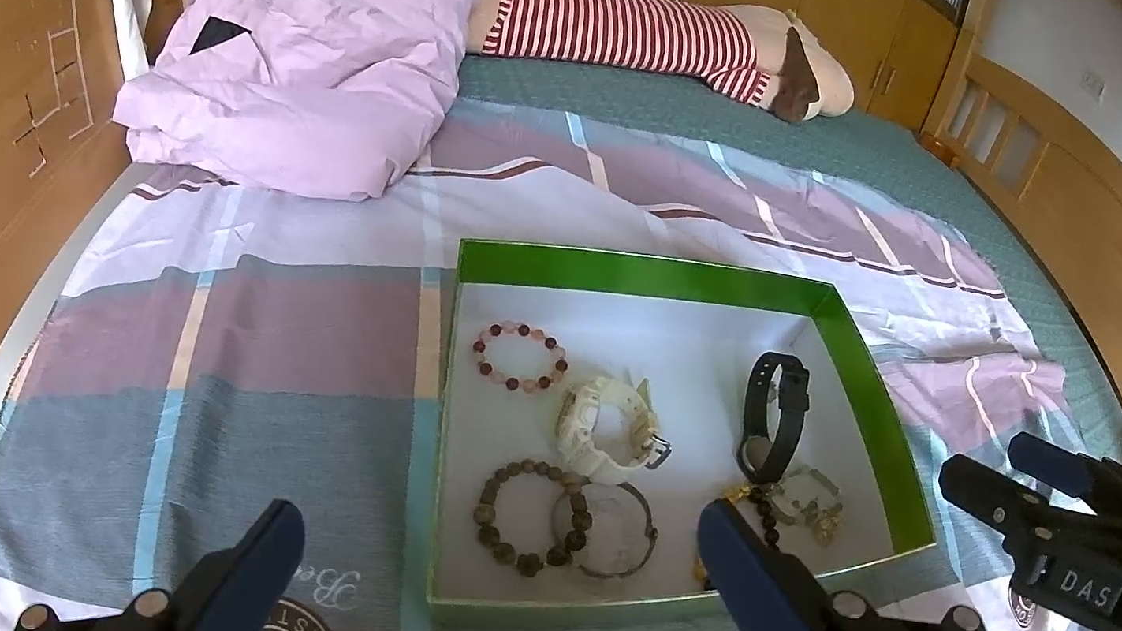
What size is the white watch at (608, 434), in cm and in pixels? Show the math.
True size ≈ 5.8 cm
Edges: (589, 380), (625, 480)
Size in pixels = √((625 − 589)² + (480 − 380)²) = 106 px
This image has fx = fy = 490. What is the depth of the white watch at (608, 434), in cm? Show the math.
Depth = focal length × true size / size in pixels = 490 × 5.8 / 106 = 26.8 cm
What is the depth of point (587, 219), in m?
0.414
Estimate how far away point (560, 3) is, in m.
0.679
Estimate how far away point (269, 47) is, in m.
0.378
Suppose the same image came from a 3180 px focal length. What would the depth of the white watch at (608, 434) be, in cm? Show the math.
Depth = focal length × true size / size in pixels = 3180 × 5.8 / 106 = 174.0 cm
